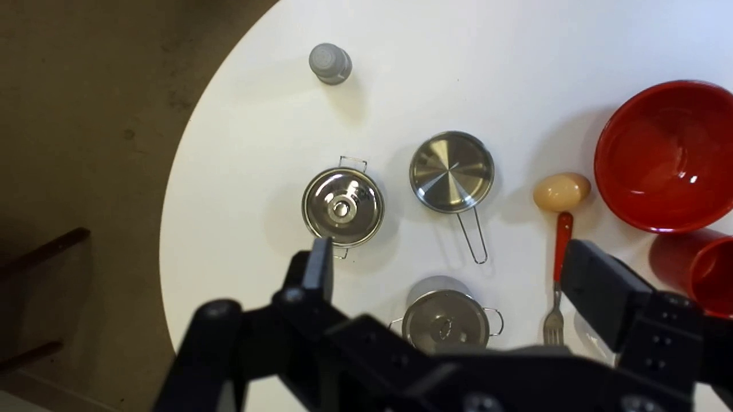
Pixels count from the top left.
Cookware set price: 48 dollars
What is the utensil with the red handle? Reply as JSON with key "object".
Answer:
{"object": "fork"}
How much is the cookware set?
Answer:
The cookware set costs 48 dollars.
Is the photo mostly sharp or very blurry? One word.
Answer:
Sharp
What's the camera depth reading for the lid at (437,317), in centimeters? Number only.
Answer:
49.2
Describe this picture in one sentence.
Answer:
A black gripper hangs over a round white table holding small metal pots and a pan, red dishes, a fork, an egg-like object and a small grey item.
